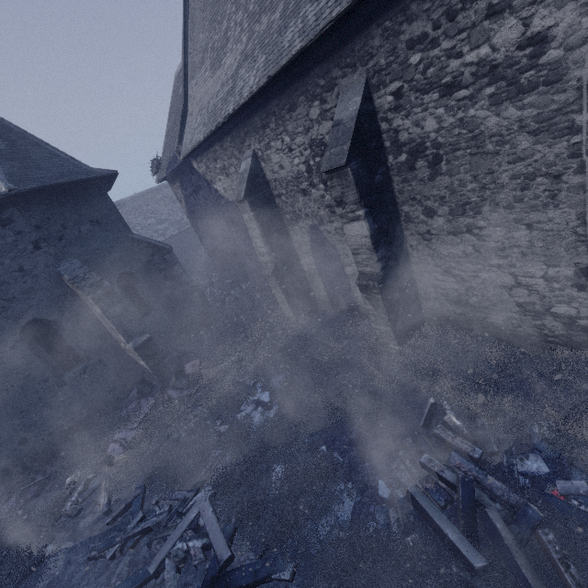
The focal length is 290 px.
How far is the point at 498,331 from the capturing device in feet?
20.3

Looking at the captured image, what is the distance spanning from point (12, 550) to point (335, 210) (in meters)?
10.8

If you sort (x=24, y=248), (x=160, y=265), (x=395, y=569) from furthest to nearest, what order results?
(x=160, y=265) → (x=24, y=248) → (x=395, y=569)

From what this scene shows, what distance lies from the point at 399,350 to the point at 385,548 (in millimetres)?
3738

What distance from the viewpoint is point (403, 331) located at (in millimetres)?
7031

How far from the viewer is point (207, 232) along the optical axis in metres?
17.2

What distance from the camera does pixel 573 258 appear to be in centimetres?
457

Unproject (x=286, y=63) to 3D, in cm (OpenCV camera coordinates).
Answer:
(-16, -460, 587)

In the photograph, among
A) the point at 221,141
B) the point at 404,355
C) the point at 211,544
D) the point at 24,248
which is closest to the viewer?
the point at 211,544

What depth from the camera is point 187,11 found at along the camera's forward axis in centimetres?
1145

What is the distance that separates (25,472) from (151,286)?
6.81 m

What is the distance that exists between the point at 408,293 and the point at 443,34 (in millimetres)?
4663

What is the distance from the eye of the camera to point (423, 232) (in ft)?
20.4

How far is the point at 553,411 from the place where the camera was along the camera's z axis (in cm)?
464

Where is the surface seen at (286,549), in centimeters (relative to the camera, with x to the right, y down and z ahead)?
(-12, 391, 449)

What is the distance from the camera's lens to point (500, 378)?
554 centimetres

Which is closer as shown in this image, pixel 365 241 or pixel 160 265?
pixel 365 241

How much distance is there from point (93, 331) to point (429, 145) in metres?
10.5

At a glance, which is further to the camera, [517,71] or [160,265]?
[160,265]

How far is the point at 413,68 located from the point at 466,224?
277cm

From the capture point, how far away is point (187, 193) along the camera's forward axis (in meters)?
16.1

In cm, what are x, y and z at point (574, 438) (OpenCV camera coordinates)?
(406, 210, 426)
